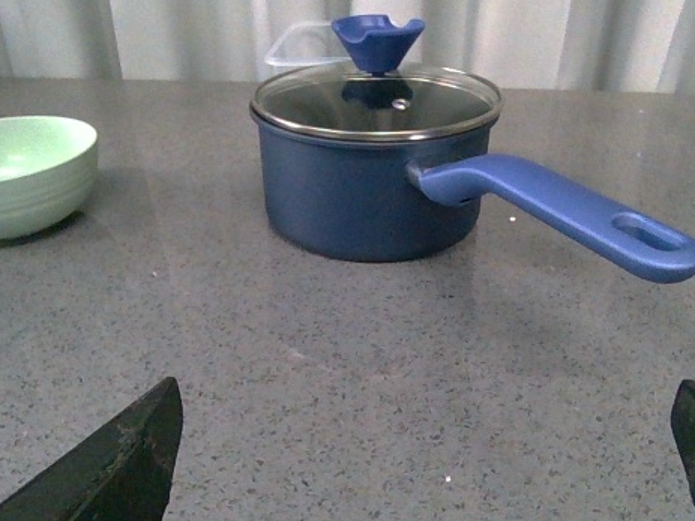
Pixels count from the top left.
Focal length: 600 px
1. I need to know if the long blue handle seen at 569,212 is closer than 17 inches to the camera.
yep
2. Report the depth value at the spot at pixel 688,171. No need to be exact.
Looks like 21 inches.
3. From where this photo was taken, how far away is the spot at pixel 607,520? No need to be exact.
Close to 9 inches.
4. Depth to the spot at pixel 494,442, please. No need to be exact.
It's about 10 inches away.
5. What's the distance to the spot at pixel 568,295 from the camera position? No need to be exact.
Roughly 14 inches from the viewpoint.
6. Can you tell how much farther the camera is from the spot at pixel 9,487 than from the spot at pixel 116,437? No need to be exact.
Estimated 7 inches.
